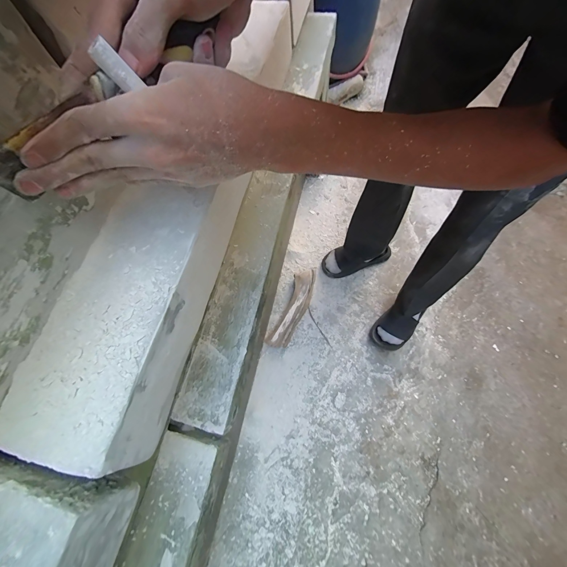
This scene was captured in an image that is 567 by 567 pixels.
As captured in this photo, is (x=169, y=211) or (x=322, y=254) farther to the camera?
(x=322, y=254)

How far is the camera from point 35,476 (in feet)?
0.662

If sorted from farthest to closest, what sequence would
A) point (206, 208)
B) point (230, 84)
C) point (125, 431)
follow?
point (206, 208), point (125, 431), point (230, 84)

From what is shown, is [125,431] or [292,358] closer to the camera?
[125,431]

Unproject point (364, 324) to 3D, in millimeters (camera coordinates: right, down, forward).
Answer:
(301, 151, 988)

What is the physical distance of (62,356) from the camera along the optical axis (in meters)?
0.211

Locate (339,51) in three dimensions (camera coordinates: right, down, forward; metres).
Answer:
(0.247, -1.019, 1.178)

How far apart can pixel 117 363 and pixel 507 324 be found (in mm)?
1172

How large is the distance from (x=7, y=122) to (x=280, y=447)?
94.0 cm

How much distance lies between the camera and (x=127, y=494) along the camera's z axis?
0.713 ft

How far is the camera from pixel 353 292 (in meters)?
1.040

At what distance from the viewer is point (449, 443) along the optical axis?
2.740 feet

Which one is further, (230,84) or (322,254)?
(322,254)

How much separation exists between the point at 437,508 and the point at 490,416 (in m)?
0.318

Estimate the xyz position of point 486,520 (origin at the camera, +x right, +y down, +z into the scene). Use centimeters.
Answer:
(57.1, 66.8, 75.5)

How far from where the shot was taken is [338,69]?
127.1cm

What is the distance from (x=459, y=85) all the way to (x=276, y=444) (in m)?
0.982

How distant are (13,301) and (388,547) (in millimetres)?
1038

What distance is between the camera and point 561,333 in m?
0.906

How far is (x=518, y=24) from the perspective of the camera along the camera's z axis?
1.145ft

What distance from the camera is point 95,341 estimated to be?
0.215 metres

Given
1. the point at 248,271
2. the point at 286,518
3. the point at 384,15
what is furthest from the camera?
the point at 384,15

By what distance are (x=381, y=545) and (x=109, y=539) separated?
87.3 cm
